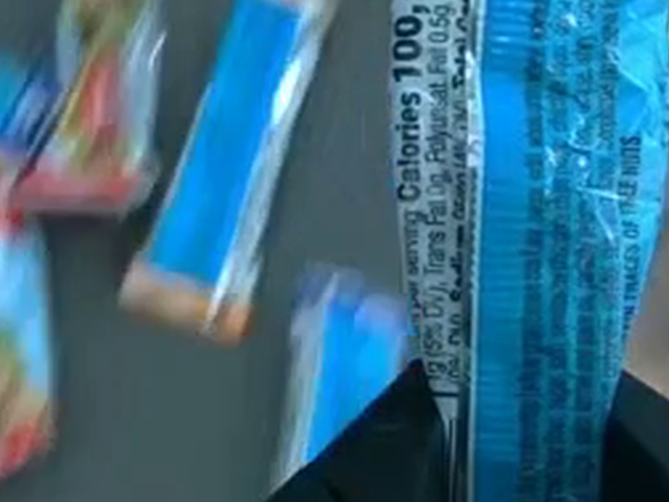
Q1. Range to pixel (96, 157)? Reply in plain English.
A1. Around 293 millimetres.

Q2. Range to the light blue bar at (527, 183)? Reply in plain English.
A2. Around 84 millimetres.

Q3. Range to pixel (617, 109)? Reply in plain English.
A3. Around 84 millimetres.

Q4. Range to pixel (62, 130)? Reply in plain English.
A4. Around 295 millimetres.

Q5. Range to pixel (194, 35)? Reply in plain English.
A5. Around 335 millimetres.

